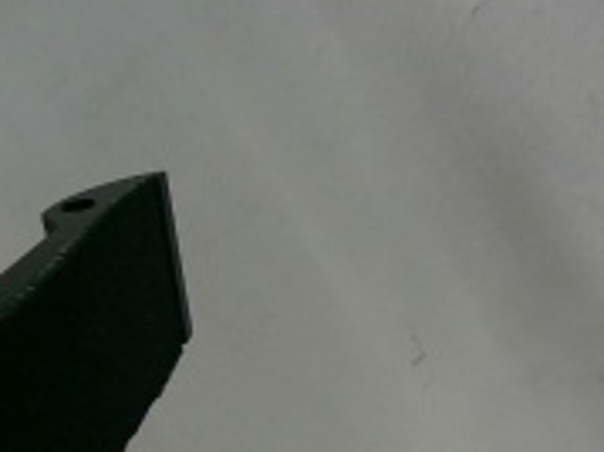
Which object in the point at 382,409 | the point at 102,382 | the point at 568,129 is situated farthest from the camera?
the point at 382,409

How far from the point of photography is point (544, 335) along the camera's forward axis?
20.0cm

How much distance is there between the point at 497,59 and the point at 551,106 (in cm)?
2.0

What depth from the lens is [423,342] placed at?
208 mm

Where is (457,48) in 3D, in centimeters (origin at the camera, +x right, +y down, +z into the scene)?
(4.2, -4.8, 19.2)

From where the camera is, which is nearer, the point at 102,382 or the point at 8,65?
the point at 102,382

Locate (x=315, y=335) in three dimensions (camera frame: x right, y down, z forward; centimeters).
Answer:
(0.5, 3.1, 21.4)

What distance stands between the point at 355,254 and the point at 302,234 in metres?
0.016

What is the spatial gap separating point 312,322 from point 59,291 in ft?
0.454

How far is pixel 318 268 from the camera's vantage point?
210 mm

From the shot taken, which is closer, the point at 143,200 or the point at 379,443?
the point at 143,200

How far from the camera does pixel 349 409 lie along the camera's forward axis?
0.706ft

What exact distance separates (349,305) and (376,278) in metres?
0.011

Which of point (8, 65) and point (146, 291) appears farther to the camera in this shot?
point (8, 65)

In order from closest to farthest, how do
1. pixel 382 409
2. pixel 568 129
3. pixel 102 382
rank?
pixel 102 382, pixel 568 129, pixel 382 409

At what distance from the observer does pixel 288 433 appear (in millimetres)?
220

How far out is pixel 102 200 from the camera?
9.3cm

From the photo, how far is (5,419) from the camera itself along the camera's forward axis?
71 mm

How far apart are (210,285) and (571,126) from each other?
11.0 centimetres

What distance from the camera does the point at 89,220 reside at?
0.088 meters

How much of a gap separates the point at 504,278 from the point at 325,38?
0.082 m

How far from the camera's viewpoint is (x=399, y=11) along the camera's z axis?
19.4 centimetres

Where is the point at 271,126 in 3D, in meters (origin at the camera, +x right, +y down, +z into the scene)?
(-0.007, -0.027, 0.207)
